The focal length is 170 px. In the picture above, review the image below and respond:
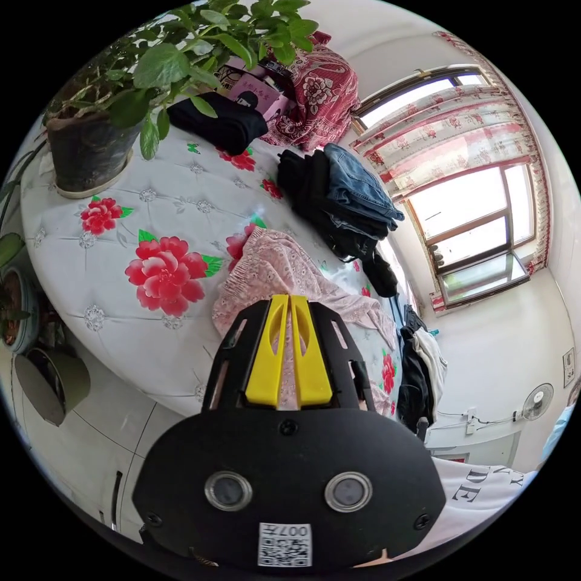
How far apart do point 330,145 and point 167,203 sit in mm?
524

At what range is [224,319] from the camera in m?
0.241

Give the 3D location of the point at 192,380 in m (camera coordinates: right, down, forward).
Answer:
(-0.134, 0.114, 0.188)

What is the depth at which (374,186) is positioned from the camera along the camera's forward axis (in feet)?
1.352

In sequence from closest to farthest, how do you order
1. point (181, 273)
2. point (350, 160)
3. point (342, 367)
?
point (342, 367) → point (181, 273) → point (350, 160)

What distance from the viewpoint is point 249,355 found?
76mm

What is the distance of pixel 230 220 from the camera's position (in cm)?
30.7

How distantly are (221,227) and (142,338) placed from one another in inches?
9.07

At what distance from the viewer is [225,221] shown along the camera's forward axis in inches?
11.76

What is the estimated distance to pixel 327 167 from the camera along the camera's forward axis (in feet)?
1.311

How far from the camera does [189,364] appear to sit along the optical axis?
0.193 m

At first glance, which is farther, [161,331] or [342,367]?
[161,331]

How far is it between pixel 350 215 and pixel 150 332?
0.529m

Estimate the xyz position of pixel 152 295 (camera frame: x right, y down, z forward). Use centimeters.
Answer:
(-18.7, 0.0, 18.3)

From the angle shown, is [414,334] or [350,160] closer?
[350,160]

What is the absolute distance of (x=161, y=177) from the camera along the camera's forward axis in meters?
0.217

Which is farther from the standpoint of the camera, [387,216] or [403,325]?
[403,325]

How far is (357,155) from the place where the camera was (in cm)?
111.3

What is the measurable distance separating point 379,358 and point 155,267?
0.755 meters

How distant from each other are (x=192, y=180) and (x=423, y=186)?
1.934 m

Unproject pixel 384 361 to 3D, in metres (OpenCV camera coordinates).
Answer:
(0.408, 0.288, 0.651)

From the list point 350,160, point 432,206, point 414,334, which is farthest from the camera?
point 432,206

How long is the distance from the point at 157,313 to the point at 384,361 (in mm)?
786
